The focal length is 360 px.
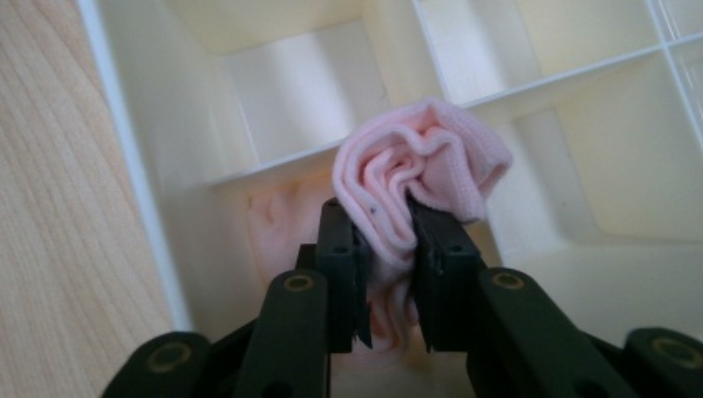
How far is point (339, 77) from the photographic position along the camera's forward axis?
140 mm

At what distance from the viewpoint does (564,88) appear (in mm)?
113

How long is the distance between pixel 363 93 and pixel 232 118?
0.050 meters

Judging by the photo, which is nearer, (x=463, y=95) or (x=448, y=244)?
(x=448, y=244)

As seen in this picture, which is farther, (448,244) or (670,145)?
(670,145)

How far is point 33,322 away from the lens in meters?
0.127

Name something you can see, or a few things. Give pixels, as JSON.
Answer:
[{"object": "pink cloth", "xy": [423, 178]}]

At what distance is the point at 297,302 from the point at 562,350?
42 millimetres

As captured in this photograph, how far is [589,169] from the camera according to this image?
0.444ft

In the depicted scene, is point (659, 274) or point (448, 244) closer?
point (448, 244)

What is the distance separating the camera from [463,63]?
143 mm

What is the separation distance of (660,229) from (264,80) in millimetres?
146

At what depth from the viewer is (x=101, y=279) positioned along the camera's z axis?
0.427ft

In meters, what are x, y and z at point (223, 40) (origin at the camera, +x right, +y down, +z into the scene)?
(-0.046, -0.057, 0.128)

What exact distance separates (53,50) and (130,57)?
4.12 inches

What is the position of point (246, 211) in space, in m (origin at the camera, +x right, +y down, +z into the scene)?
(-0.038, 0.005, 0.132)

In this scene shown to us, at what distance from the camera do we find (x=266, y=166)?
89 millimetres

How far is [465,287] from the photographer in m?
0.074
